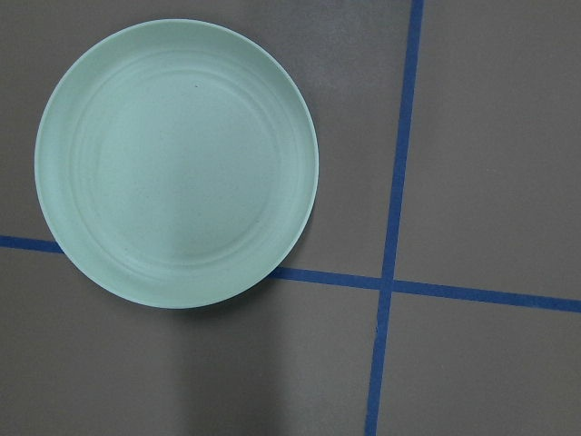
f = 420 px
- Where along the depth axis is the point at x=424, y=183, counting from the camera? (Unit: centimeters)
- 35.4 centimeters
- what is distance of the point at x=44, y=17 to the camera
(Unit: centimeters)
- 36.7 centimeters
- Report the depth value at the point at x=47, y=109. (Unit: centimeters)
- 33.7 centimeters
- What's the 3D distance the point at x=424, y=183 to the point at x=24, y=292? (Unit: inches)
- 14.3 inches
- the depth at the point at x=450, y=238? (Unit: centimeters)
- 35.3 centimeters
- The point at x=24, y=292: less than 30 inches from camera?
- Yes
